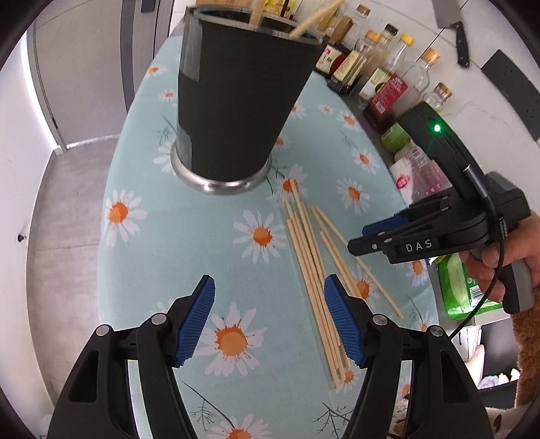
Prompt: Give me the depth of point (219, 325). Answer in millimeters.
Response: 161 mm

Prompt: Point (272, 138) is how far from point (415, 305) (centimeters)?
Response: 30.1 cm

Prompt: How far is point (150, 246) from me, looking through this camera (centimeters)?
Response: 16.7 cm

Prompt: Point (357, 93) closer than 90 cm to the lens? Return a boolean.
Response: True

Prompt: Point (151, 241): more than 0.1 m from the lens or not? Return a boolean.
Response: True

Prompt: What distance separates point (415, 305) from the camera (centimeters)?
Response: 24.3 cm

